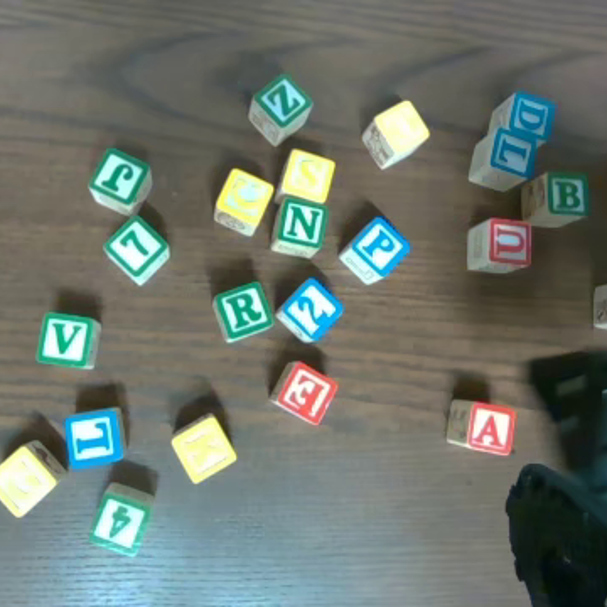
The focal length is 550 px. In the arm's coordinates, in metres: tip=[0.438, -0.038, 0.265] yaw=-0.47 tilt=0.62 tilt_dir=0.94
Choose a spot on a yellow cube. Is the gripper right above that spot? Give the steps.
Yellow cube: pixel (201, 445)
Spot straight below the gripper: (192, 421)
Offset right in the image ~ 0.006 m
Offset up in the image ~ -0.015 m
Image right, in the arm's axes = (cos(yaw), sin(yaw)) = (cos(-0.47), sin(-0.47)) = (0.892, -0.453)
Image up, in the arm's axes = (-sin(yaw), cos(yaw)) = (0.453, 0.892)
Move = offset right * image right + offset up * image up = 0.006 * (0.892, -0.453) + (-0.015) * (0.453, 0.892) = (-0.001, -0.016) m
Goal = tip + move = (0.438, -0.038) + (-0.001, -0.016) = (0.437, -0.054) m
Distance to move = sqrt((-0.001)**2 + (-0.016)**2) = 0.016 m
Lined up (within 0.02 m)? 0.016 < 0.02, so yes
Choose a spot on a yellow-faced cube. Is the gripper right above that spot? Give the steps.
Yellow-faced cube: pixel (29, 472)
Spot straight below the gripper: (192, 421)
Offset right in the image ~ -0.094 m
Offset up in the image ~ -0.031 m
Image right, in the arm's axes = (cos(yaw), sin(yaw)) = (cos(-0.47), sin(-0.47)) = (0.892, -0.453)
Image up, in the arm's axes = (-sin(yaw), cos(yaw)) = (0.453, 0.892)
Move = offset right * image right + offset up * image up = -0.094 * (0.892, -0.453) + (-0.031) * (0.453, 0.892) = (-0.098, 0.015) m
Goal = tip + move = (0.438, -0.038) + (-0.098, 0.015) = (0.340, -0.023) m
Distance to move = sqrt((-0.098)**2 + 0.015**2) = 0.099 m
Lined up (within 0.02 m)? 0.099 >= 0.02, so no
